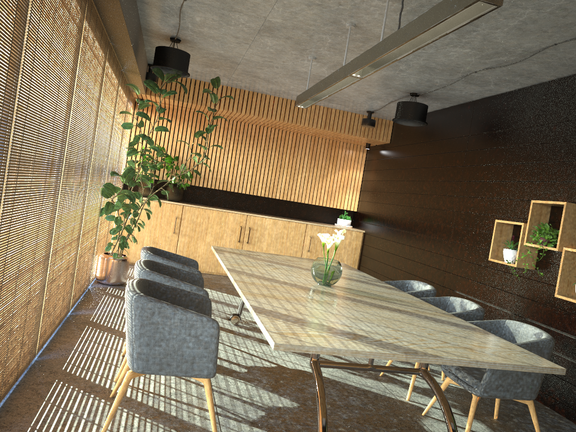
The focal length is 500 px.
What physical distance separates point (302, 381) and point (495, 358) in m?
2.15

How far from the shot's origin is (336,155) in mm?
10683

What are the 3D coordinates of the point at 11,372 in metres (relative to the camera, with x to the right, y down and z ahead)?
(-1.92, 1.09, 3.46)

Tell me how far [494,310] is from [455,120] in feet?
9.79

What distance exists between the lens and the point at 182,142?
391 inches

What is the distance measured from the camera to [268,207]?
1063cm

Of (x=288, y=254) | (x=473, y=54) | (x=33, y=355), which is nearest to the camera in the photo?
(x=33, y=355)

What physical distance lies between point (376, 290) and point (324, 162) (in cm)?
608

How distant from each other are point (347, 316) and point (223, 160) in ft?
24.0

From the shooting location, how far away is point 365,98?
8125 mm

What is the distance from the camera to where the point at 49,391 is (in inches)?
144

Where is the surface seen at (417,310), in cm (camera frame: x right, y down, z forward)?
(108, 78, 415)

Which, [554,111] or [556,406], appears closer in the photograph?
[556,406]

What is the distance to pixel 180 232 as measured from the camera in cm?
945

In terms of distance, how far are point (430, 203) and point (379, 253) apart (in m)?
1.86

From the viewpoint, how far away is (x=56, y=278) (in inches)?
179

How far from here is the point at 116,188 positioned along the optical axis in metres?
7.97

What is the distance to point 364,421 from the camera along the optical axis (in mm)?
4027

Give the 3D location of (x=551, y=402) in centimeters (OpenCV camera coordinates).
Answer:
(266, 188, 503)

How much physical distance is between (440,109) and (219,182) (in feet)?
15.2

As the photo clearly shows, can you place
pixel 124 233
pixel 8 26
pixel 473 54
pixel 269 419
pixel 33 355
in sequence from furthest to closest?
pixel 124 233, pixel 473 54, pixel 33 355, pixel 269 419, pixel 8 26

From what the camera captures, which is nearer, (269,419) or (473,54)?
(269,419)

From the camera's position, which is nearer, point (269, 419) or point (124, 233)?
point (269, 419)
